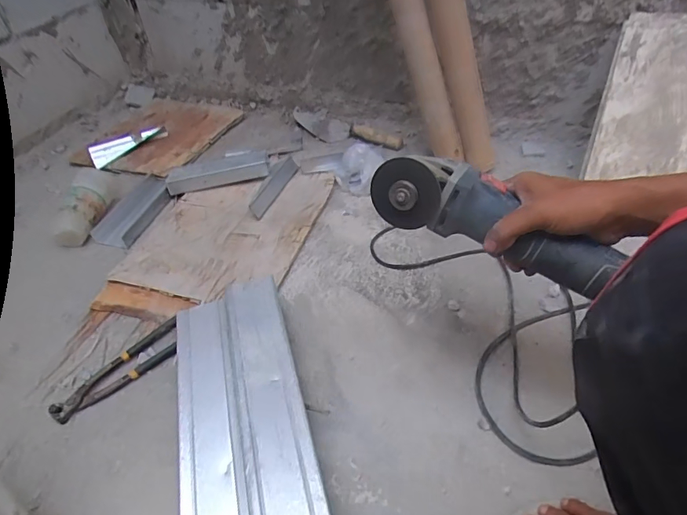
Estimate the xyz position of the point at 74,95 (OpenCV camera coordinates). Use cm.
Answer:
(-74.2, -44.7, 123.0)

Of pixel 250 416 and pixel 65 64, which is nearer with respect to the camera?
pixel 250 416

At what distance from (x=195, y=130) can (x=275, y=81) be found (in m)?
0.255

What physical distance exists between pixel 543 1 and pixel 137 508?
1031 mm

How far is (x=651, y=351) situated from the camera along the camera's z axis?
167 millimetres

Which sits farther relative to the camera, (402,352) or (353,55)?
(353,55)

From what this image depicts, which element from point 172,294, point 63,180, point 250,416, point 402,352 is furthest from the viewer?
point 63,180

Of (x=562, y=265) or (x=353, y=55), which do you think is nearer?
(x=562, y=265)

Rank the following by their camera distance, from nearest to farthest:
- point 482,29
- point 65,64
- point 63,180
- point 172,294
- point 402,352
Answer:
point 402,352
point 172,294
point 482,29
point 63,180
point 65,64

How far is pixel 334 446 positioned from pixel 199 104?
1.059 metres

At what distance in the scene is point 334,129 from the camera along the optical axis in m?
1.115

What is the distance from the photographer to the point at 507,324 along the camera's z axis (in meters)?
0.659

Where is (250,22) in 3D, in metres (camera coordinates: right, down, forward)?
(-0.238, -0.599, 1.137)

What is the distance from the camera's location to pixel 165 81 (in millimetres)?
1350

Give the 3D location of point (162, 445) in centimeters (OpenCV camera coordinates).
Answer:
(-23.6, 24.6, 58.5)

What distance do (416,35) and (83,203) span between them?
2.527ft

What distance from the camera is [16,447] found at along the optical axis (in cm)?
58.9

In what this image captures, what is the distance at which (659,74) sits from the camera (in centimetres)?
77.0

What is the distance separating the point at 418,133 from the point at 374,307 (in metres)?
0.519

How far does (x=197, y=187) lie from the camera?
0.966 meters

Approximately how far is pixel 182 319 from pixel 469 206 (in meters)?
0.467

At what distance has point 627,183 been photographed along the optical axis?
38.5 centimetres

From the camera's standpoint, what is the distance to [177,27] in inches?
48.63
